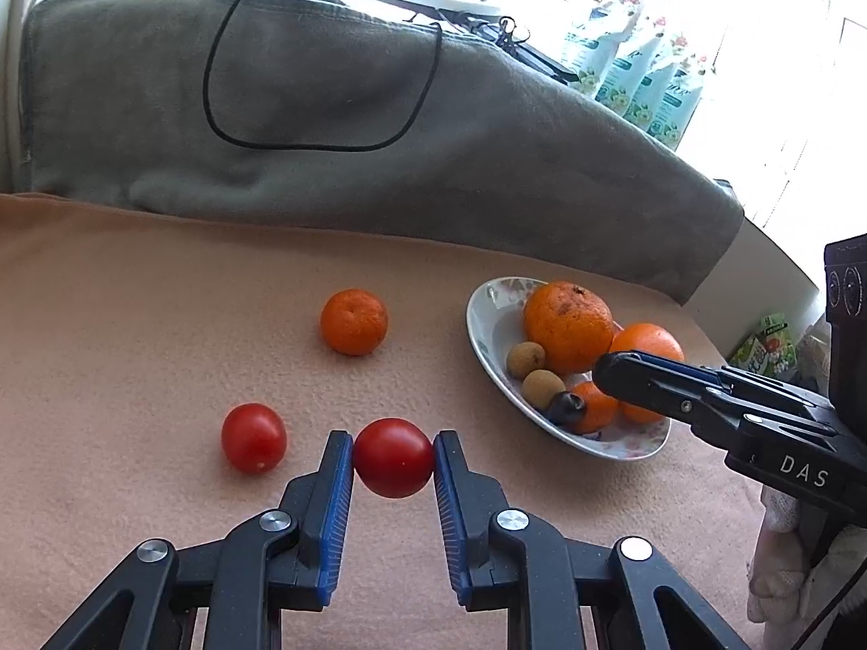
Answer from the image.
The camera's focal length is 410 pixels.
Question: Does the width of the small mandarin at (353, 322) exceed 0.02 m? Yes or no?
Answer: Yes

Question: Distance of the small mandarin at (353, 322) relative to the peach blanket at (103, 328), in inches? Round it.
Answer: About 6 in

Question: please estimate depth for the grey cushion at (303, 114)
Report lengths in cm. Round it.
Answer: About 26 cm

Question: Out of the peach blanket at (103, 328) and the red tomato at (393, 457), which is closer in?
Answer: The red tomato

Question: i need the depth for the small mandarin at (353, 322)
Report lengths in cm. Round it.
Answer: About 24 cm

